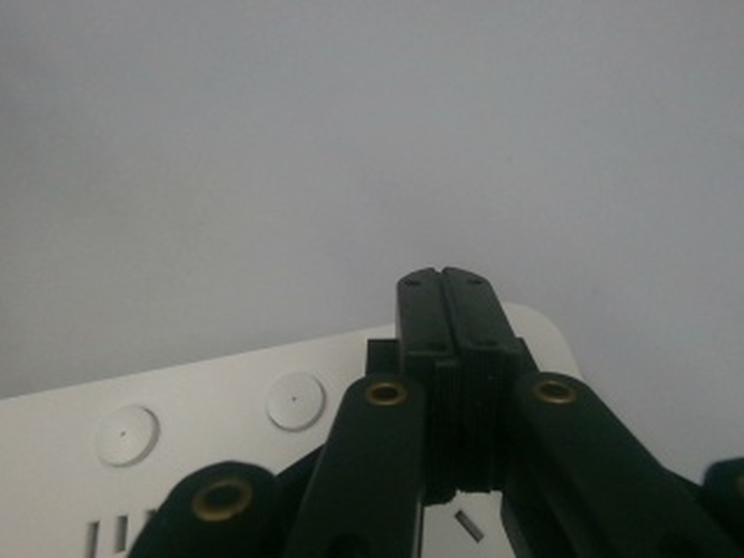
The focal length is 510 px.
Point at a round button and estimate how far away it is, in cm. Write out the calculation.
Position in the image: (294, 401)
Edges: (266, 402), (324, 402)
Apparent span = 324 − 266 = 58 px
True span ≈ 1.5 cm
Distance from the camera = focal length × true span ÷ apparent span = 510 × 1.5 ÷ 58 = 13.2 cm
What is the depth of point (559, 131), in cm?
22.2
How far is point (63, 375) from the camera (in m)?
0.168
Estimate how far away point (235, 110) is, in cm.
23.2
